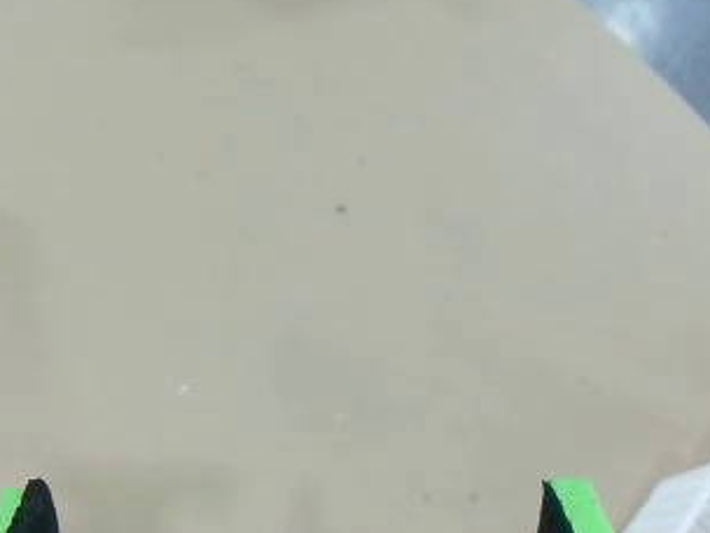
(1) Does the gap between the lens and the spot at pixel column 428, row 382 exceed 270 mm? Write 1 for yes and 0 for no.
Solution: 1
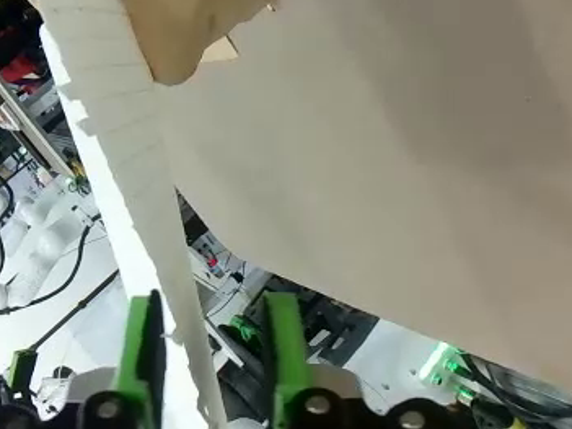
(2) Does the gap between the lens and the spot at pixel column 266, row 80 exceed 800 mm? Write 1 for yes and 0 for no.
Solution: 0
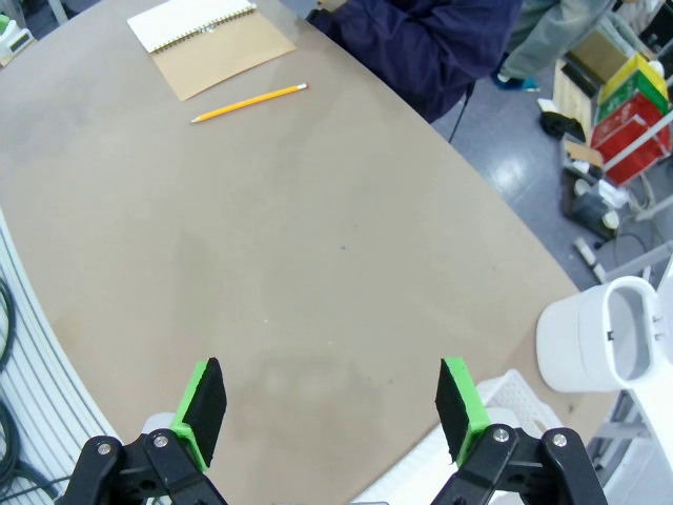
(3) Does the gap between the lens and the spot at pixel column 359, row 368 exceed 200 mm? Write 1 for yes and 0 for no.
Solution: 1
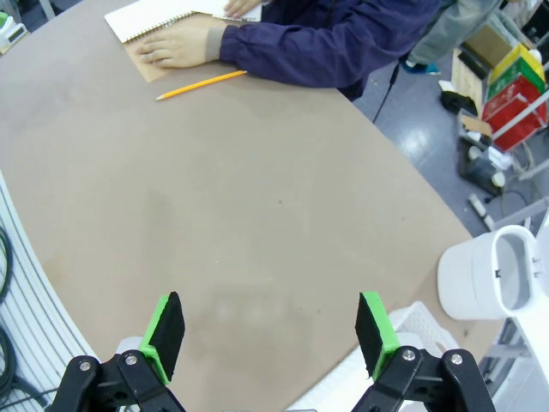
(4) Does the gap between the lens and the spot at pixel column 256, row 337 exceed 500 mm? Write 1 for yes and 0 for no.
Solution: 0
